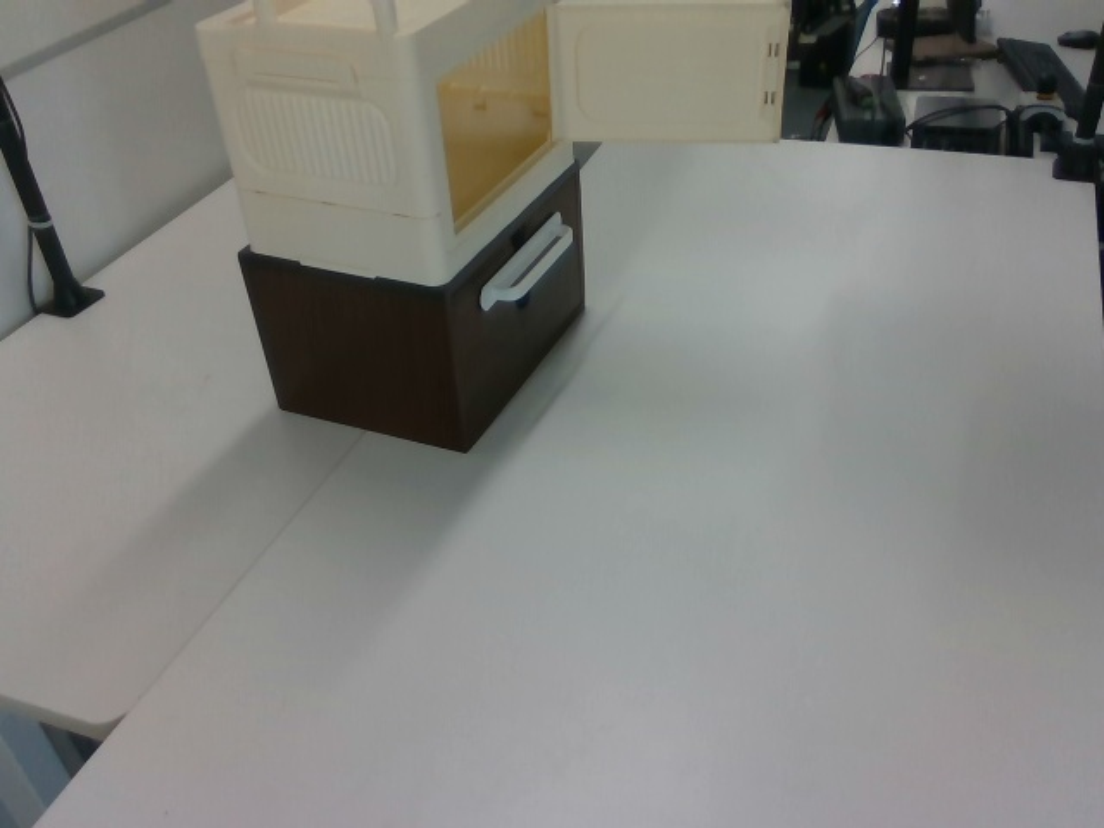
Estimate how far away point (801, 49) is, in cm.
119.1
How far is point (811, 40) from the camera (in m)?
1.186
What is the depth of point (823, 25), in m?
1.134
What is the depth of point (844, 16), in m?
1.120
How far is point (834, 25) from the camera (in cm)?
113.8
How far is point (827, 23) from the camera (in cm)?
113.0
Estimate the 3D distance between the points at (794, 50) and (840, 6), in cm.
9.4
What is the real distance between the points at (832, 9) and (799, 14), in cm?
6.9
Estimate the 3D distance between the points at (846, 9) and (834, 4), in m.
0.018
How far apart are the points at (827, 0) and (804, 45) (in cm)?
6.2
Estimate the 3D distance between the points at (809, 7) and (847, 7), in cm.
5.0
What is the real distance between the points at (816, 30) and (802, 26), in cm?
2.8
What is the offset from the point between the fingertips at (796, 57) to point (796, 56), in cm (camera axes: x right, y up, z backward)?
-0.3, -0.2, 1.2
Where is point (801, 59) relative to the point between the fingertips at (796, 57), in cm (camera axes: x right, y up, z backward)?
0.3, -0.6, 1.3
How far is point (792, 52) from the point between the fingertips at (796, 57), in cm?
1.5
